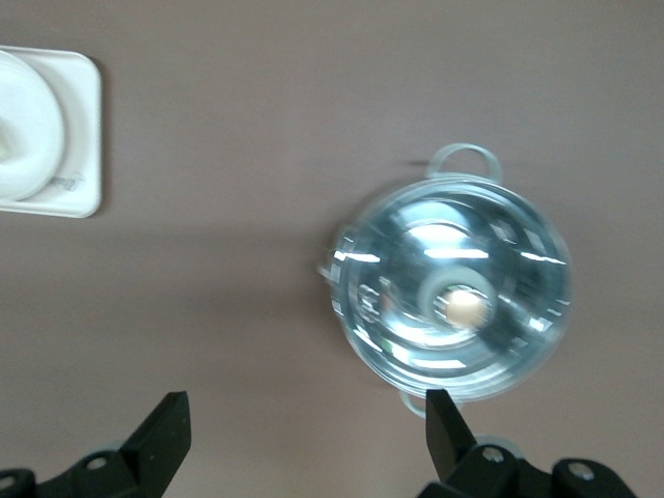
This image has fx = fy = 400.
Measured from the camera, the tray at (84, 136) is 0.547 m away.
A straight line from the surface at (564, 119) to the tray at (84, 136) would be 0.641 m long.
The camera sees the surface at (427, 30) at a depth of 0.505 m.
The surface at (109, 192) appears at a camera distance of 0.563 m.
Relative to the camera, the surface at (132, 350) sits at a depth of 0.598 m.
